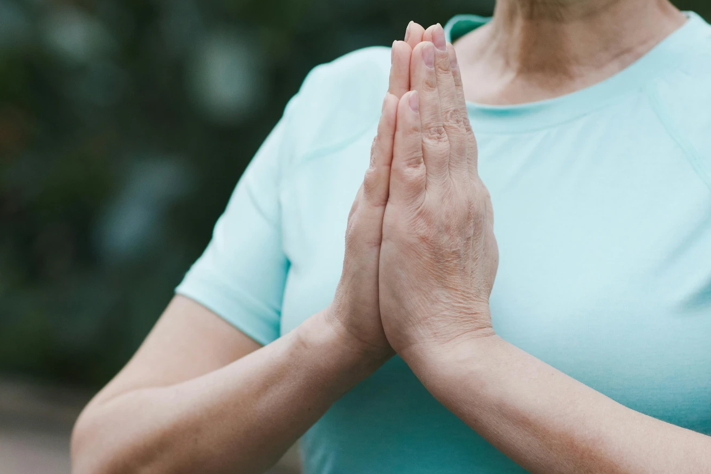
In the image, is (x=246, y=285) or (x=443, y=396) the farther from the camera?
(x=246, y=285)

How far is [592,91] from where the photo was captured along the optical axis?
1339mm

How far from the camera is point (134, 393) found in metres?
1.34

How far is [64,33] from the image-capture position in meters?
5.98

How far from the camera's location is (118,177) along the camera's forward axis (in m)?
5.83

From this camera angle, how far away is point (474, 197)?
1.19 metres

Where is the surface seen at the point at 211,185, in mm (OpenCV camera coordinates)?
(-694, -246, 5720)

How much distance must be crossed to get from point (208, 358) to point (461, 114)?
425 mm

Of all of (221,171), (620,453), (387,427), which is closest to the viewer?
(620,453)

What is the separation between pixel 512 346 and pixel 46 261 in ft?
19.2

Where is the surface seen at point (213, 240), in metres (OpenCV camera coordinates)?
(-0.17, 0.00, 1.46)

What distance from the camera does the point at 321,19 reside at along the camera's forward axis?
5517 mm

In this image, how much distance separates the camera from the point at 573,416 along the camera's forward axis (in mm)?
1082

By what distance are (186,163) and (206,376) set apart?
14.6 ft

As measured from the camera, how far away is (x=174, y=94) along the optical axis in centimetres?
598

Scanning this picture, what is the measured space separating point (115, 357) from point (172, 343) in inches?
179

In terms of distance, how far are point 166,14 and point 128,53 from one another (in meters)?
0.33

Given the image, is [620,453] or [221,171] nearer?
[620,453]

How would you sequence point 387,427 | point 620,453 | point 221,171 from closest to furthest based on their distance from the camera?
point 620,453
point 387,427
point 221,171

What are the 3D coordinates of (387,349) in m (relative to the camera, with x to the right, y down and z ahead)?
(0.03, 0.12, 1.22)

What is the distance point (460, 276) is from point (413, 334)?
0.24 ft

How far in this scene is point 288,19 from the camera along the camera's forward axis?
5.28 metres

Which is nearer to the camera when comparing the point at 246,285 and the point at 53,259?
the point at 246,285
